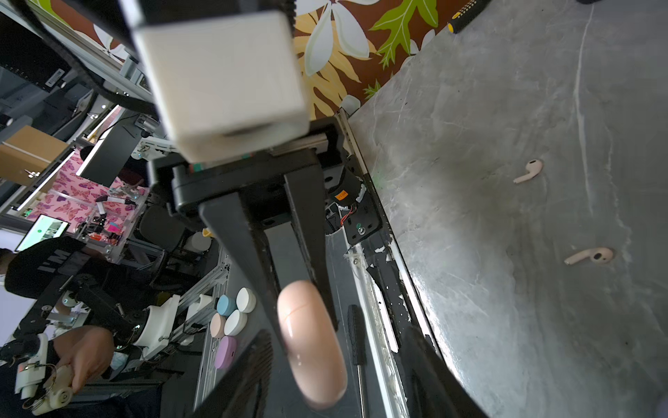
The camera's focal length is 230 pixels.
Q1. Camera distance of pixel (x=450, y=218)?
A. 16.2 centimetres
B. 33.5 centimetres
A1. B

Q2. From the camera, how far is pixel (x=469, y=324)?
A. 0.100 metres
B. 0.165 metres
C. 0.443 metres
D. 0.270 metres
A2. D

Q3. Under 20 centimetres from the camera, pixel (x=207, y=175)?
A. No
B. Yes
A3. B

